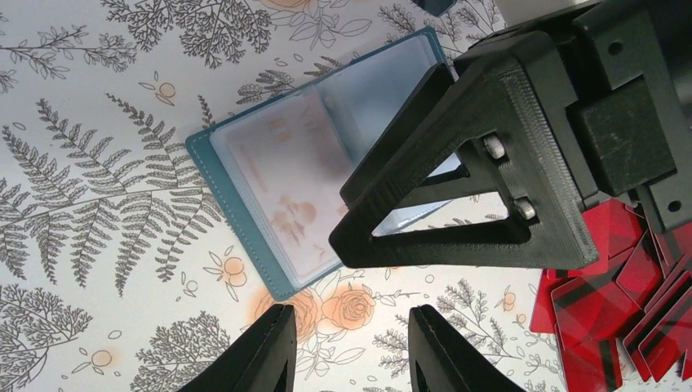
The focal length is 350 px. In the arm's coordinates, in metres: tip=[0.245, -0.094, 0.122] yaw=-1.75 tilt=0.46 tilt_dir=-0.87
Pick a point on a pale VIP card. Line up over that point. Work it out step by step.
Pale VIP card: pixel (284, 144)
Where the gripper would land: (297, 243)
Offset right in the picture ≈ -0.005 m
Offset up in the picture ≈ 0.054 m
Picture right, in the arm's axes = (cos(yaw), sin(yaw)) = (cos(-1.75), sin(-1.75)) = (-0.178, -0.984)
Picture up, in the arm's axes = (-sin(yaw), cos(yaw)) = (0.984, -0.178)
Move = offset right · picture right + offset up · picture up = -0.005 · (-0.178, -0.984) + 0.054 · (0.984, -0.178) = (0.054, -0.005) m
Target = tip + move = (0.245, -0.094) + (0.054, -0.005) = (0.299, -0.099) m
Length of the move = √(0.054² + (-0.005)²) = 0.054 m
Lined up before the move (within 0.02 m)? 0.054 ≥ 0.02, so no
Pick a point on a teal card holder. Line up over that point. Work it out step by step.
Teal card holder: pixel (364, 90)
Where the gripper would land: (297, 243)
Offset right in the picture ≈ 0.043 m
Offset up in the picture ≈ 0.085 m
Picture right, in the arm's axes = (cos(yaw), sin(yaw)) = (cos(-1.75), sin(-1.75)) = (-0.178, -0.984)
Picture up, in the arm's axes = (-sin(yaw), cos(yaw)) = (0.984, -0.178)
Move = offset right · picture right + offset up · picture up = 0.043 · (-0.178, -0.984) + 0.085 · (0.984, -0.178) = (0.076, -0.057) m
Target = tip + move = (0.245, -0.094) + (0.076, -0.057) = (0.321, -0.151) m
Length of the move = √(0.076² + (-0.057)²) = 0.095 m
Lined up before the move (within 0.02 m)? 0.095 ≥ 0.02, so no
